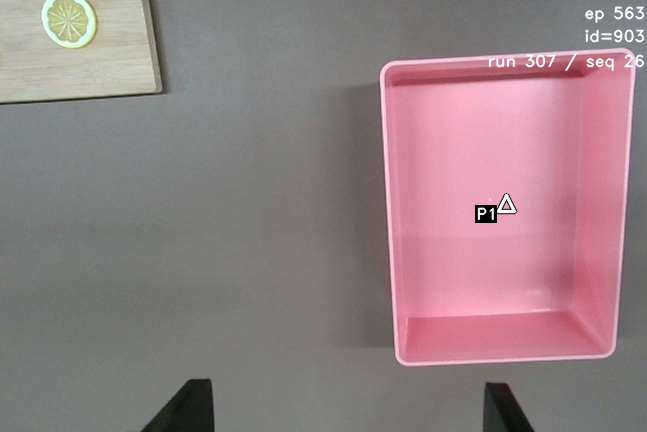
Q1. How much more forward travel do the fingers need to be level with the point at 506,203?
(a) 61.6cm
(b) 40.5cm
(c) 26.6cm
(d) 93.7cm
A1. (b) 40.5cm

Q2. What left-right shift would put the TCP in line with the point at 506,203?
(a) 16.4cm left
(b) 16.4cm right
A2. (b) 16.4cm right

